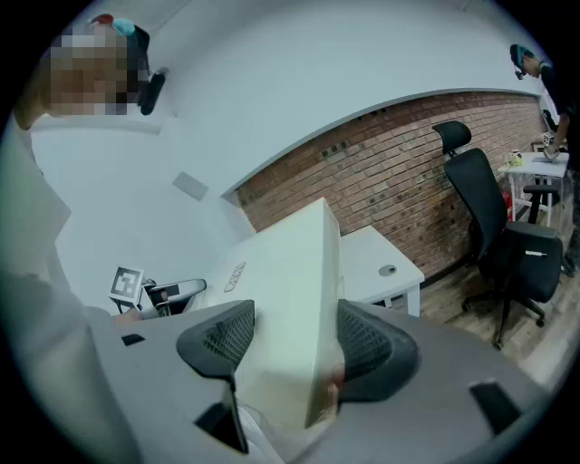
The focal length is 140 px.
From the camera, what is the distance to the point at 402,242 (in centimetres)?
88.0

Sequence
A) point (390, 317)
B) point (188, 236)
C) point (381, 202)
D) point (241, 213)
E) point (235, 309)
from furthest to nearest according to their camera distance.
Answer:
point (241, 213)
point (381, 202)
point (188, 236)
point (235, 309)
point (390, 317)

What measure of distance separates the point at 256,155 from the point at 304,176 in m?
0.367

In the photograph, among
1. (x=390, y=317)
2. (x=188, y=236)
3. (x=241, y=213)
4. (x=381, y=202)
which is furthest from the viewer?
(x=241, y=213)

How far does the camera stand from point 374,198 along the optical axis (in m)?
0.870

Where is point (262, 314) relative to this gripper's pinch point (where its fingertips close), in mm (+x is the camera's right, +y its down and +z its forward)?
(-20, 19, 4)

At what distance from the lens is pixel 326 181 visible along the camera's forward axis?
0.921 metres

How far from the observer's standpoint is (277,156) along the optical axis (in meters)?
0.815

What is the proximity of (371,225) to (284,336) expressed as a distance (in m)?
1.013

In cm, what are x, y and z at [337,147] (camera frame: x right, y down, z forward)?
(31.8, -60.5, 85.3)

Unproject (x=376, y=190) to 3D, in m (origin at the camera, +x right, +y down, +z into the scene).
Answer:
(0.591, -0.296, 0.856)

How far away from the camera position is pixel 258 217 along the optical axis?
108.9cm

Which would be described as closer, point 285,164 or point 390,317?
point 390,317

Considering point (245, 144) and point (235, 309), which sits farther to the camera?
point (245, 144)

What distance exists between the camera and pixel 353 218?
931 mm

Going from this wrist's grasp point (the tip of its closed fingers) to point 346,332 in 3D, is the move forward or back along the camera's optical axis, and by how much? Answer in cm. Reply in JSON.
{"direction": "back", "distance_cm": 1.9}

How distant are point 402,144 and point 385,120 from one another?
21.6 cm

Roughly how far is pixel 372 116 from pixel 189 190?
1.450 m

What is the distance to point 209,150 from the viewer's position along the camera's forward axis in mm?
816

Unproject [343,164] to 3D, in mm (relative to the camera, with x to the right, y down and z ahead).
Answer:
(359, -479, 870)

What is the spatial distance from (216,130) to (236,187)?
0.446 metres

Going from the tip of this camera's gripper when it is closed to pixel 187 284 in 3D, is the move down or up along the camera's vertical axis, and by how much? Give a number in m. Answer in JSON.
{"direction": "down", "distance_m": 0.045}

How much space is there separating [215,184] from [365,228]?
111.8 centimetres

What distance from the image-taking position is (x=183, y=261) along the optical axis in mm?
655

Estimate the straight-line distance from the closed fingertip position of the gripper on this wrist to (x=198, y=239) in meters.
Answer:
0.918

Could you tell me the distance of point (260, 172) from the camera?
1.008 m
